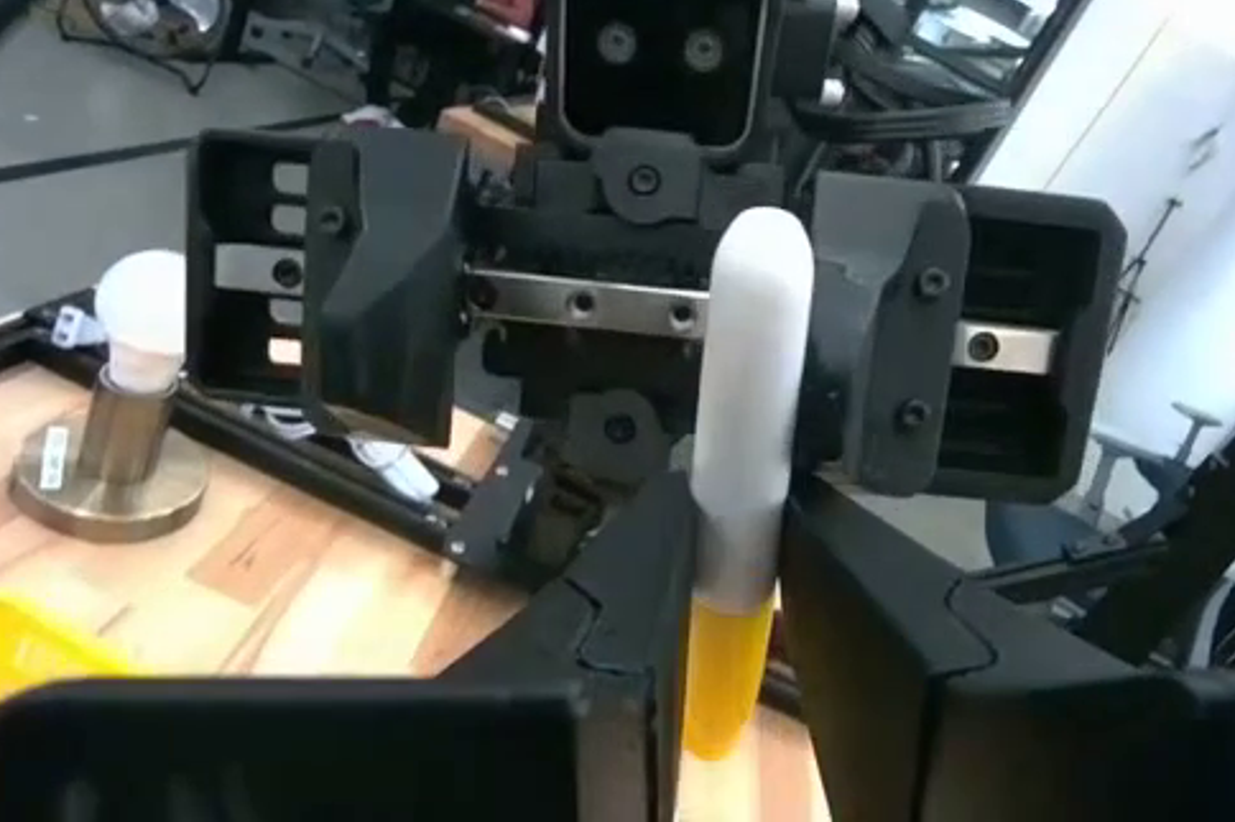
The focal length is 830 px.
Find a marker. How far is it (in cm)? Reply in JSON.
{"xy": [741, 453], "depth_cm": 9.1}
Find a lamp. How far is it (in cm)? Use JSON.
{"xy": [123, 402], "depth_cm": 44.7}
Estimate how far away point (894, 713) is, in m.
0.066
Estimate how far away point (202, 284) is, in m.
0.166
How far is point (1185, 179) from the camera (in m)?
3.629
